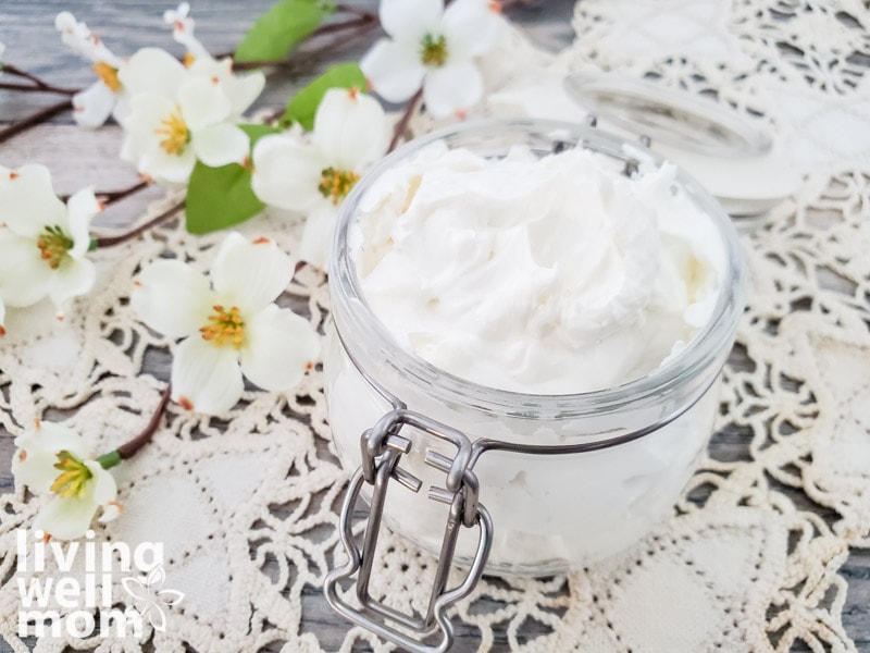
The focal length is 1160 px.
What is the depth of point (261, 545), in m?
0.307
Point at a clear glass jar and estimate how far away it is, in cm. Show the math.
Pixel: (595, 423)
Opposite edges: (331, 270), (673, 502)
Apparent size = sqrt((673 - 331)^2 + (502 - 270)^2) = 413 px
Real size ≈ 9.7 cm
Depth = focal length * real size / apparent size = 1160 * 9.7 / 413 = 27.2 cm
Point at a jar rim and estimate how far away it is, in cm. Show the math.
Pixel: (518, 399)
Opposite edges: (332, 266), (740, 311)
Apparent size = sqrt((740 - 332)^2 + (311 - 266)^2) = 410 px
Real size ≈ 9.5 cm
Depth = focal length * real size / apparent size = 1160 * 9.5 / 410 = 26.9 cm
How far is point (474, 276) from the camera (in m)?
0.273
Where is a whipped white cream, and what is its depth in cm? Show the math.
Pixel: (536, 267)
Opposite edges: (350, 244), (719, 286)
Apparent size = sqrt((719 - 350)^2 + (286 - 244)^2) = 371 px
Real size ≈ 8.9 cm
Depth = focal length * real size / apparent size = 1160 * 8.9 / 371 = 27.8 cm
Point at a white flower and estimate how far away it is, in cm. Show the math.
Pixel: (226, 323)
Opposite edges: (154, 262), (298, 382)
Apparent size = sqrt((298 - 154)^2 + (382 - 262)^2) = 187 px
Real size ≈ 5.2 cm
Depth = focal length * real size / apparent size = 1160 * 5.2 / 187 = 32.3 cm
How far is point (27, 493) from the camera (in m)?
0.314
